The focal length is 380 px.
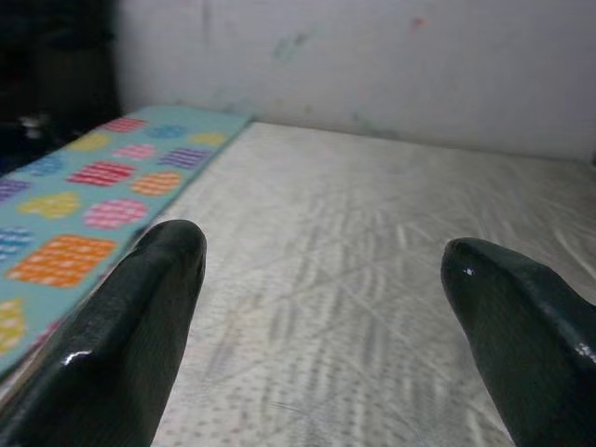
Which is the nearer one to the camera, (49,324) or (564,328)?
(564,328)

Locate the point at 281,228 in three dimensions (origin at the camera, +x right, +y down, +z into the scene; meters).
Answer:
(-0.044, 0.010, 0.848)

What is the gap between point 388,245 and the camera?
824 mm

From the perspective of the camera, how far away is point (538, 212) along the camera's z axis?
101.0cm

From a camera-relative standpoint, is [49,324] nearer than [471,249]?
No

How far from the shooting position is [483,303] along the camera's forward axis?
0.083 metres

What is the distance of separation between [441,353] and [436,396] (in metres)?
0.080

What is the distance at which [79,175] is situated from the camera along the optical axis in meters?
0.997

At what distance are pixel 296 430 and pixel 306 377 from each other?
0.251ft

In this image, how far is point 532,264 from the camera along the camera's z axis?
79 millimetres

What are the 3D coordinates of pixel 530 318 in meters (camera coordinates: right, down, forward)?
(0.041, 0.017, 0.067)

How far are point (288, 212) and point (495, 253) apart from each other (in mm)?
829

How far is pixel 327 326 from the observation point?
2.014 feet

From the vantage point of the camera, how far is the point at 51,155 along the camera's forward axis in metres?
1.090

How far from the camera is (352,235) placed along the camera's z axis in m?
0.845

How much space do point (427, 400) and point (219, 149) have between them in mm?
944

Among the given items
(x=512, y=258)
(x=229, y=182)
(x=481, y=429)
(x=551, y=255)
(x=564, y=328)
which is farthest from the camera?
(x=229, y=182)

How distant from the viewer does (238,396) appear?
0.501 metres

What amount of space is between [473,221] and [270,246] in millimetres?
516

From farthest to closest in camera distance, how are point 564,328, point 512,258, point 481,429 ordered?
1. point 481,429
2. point 512,258
3. point 564,328

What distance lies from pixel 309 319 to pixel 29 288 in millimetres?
477

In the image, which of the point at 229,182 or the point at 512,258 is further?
the point at 229,182

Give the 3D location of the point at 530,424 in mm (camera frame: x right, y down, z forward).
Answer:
(41, 36, 69)
